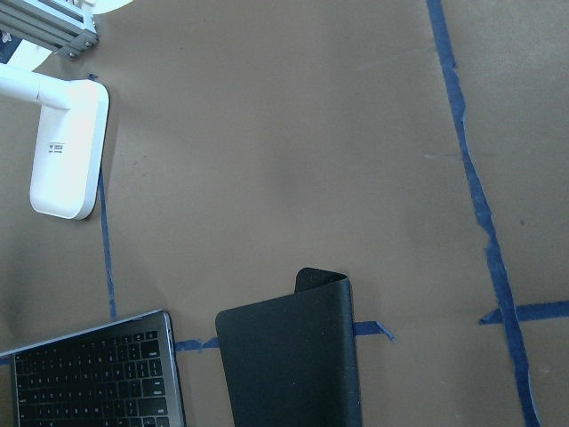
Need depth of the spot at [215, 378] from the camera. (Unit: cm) 38.8
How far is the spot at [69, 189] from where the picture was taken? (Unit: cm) 48.9
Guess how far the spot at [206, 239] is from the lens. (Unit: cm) 40.6
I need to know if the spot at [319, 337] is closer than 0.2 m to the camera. No.
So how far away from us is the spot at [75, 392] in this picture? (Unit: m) 0.475
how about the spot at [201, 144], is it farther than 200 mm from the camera Yes.
